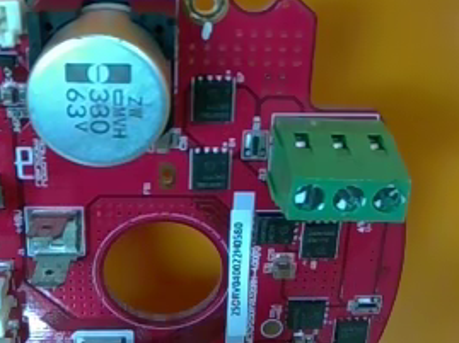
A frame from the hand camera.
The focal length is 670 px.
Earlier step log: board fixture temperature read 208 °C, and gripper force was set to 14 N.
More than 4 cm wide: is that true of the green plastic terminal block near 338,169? no
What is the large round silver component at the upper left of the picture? An electrolytic capacitor
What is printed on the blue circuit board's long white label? The board is red, not blue, and its white label appears to read 2SDRV04D022H0580.
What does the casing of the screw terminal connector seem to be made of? It seems to be made of plastic.
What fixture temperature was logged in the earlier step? 208 °C
